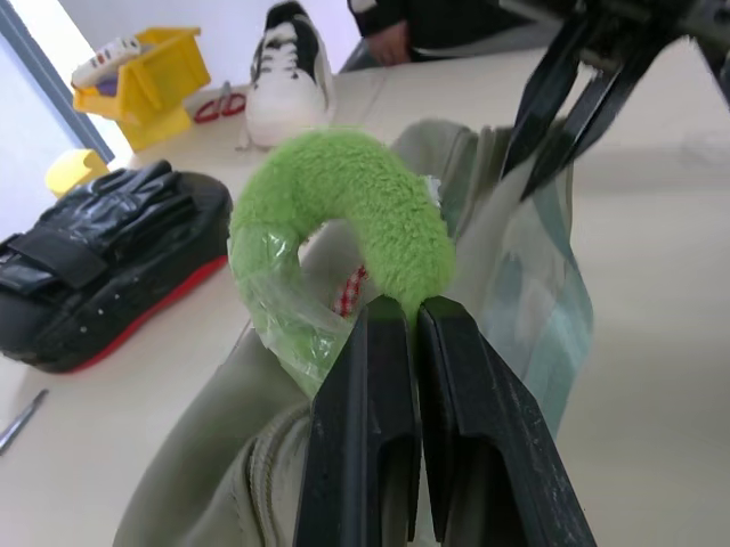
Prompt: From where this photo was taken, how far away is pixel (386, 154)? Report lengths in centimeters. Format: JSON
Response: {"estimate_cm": 10}

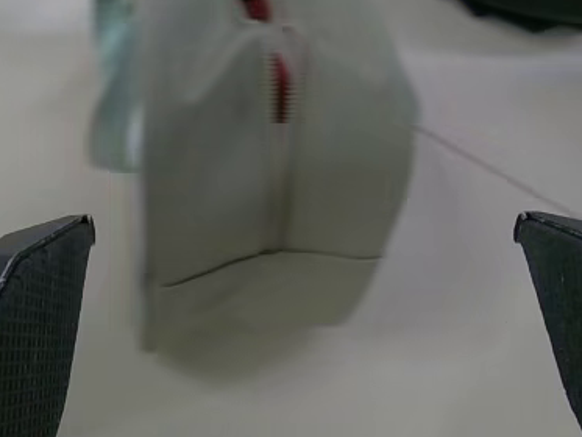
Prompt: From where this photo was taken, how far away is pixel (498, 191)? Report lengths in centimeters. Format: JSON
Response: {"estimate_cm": 33}

